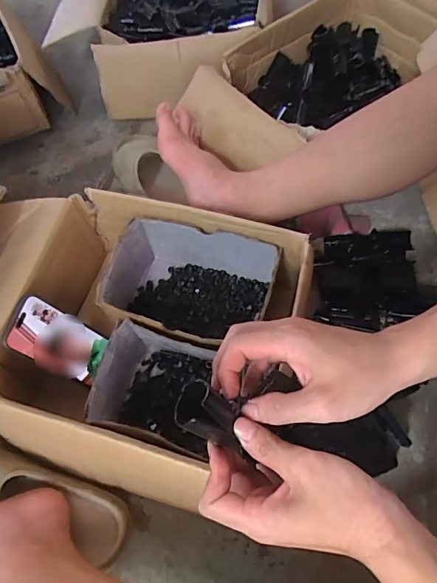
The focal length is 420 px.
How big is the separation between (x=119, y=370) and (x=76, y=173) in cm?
44.9

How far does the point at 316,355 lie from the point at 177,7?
2.630 ft

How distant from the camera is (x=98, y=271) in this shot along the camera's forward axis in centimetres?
66.6

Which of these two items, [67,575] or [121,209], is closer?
[67,575]

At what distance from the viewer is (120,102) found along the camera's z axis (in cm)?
81.4

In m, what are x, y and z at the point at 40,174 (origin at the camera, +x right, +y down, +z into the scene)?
(-0.336, -0.222, 0.802)

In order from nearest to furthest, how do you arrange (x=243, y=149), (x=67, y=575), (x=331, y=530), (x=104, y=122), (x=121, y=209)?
(x=331, y=530)
(x=67, y=575)
(x=121, y=209)
(x=243, y=149)
(x=104, y=122)

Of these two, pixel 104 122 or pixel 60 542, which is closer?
pixel 60 542

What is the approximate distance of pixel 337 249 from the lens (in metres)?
0.645

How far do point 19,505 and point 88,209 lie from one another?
368mm

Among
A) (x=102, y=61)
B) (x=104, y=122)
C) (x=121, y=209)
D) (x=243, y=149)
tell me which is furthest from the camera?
(x=104, y=122)

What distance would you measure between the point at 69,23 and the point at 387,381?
93.9 cm

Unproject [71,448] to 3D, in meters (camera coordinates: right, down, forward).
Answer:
(-0.156, 0.167, 0.449)

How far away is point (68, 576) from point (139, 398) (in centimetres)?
20.9

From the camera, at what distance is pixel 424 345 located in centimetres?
31.4

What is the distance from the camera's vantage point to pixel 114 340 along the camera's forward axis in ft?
1.666

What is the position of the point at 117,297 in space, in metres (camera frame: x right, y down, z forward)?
(-0.137, 0.008, 0.576)

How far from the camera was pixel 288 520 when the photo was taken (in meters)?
0.280

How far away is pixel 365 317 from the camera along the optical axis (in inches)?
22.88

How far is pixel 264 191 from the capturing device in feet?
1.883

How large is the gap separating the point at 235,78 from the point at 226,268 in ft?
1.353

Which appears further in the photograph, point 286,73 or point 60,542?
point 286,73

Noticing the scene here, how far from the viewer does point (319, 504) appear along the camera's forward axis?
0.901 ft
